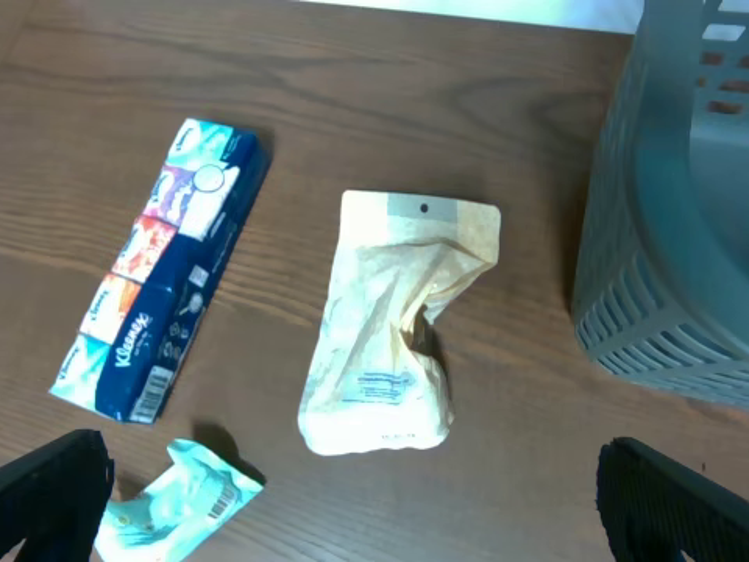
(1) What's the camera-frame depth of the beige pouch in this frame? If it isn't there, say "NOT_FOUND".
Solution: 15.3 inches.
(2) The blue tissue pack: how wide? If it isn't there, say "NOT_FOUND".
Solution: 3.3 inches.
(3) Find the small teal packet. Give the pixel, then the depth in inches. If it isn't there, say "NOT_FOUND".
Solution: (183, 492), 15.1 inches
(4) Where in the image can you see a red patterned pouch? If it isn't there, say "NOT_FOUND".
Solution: NOT_FOUND
